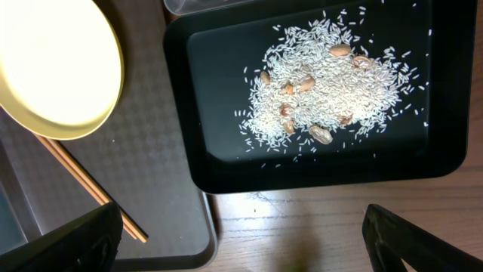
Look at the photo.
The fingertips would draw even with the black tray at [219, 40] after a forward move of 8.4 in.
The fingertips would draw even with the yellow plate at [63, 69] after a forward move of 9.2 in.
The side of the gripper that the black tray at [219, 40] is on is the left.
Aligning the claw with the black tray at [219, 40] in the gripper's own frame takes 0.9 in to the left and 2.1 in up.
